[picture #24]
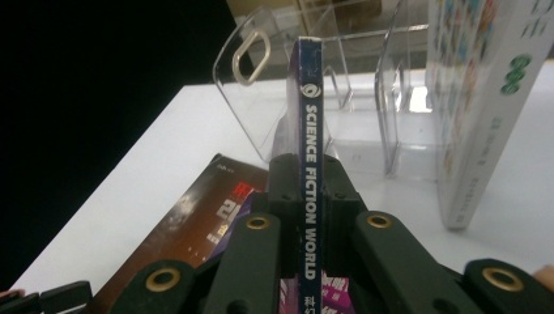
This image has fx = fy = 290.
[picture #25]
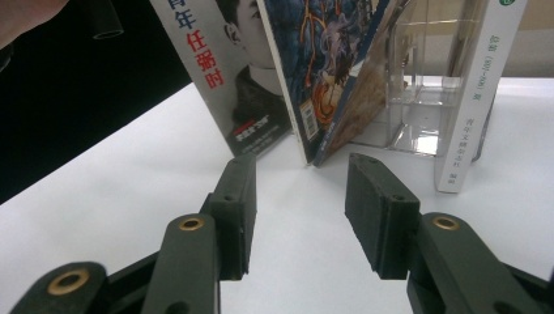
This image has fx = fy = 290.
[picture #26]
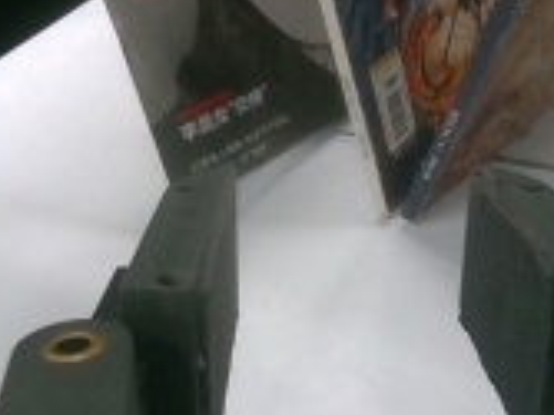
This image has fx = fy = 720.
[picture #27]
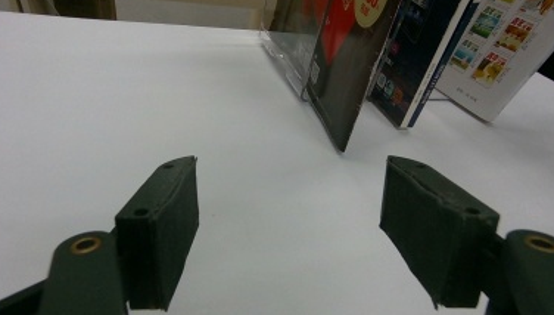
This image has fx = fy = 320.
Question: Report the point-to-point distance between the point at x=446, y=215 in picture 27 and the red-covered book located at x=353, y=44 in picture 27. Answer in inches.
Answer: About 7 inches.

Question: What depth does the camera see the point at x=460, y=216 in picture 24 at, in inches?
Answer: About 9 inches.

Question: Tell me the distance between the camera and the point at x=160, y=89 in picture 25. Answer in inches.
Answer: About 56 inches.

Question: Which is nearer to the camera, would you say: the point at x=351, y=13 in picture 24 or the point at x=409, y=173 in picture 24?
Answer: The point at x=409, y=173 in picture 24.

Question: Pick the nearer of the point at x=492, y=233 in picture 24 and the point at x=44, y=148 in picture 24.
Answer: The point at x=492, y=233 in picture 24.

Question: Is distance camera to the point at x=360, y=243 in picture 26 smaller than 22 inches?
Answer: Yes.

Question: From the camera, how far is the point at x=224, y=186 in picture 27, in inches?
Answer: About 8 inches.

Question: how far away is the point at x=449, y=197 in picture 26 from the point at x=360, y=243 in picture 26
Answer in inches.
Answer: About 2 inches.

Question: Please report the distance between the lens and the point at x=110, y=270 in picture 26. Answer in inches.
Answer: About 13 inches.

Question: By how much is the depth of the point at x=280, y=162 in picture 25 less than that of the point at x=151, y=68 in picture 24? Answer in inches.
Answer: 43 inches.

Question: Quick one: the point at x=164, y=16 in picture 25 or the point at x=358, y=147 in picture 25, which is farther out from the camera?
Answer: The point at x=358, y=147 in picture 25.

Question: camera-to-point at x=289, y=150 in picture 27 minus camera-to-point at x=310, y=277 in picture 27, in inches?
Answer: About 3 inches.

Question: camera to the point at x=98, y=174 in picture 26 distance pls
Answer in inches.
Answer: About 16 inches.

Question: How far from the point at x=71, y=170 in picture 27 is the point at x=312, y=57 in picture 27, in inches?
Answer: About 9 inches.

